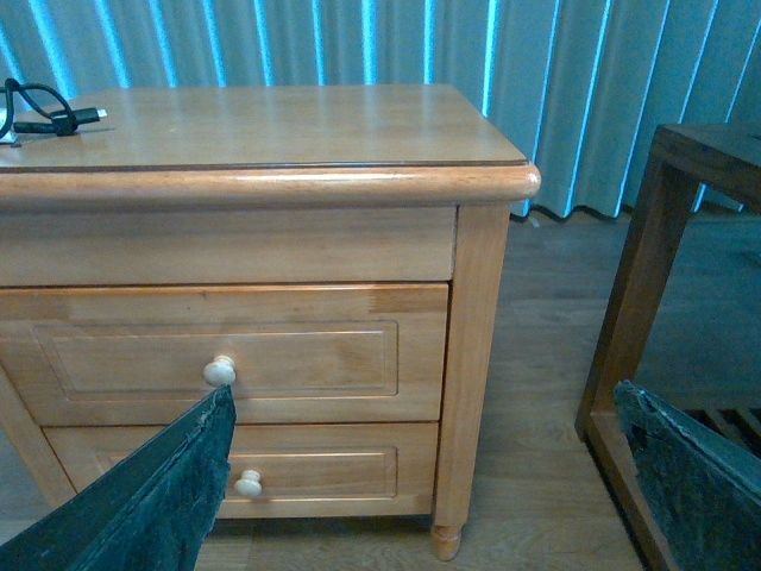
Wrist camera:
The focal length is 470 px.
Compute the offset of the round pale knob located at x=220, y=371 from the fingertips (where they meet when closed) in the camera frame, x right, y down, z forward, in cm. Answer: [-14.0, 4.3, 28.7]
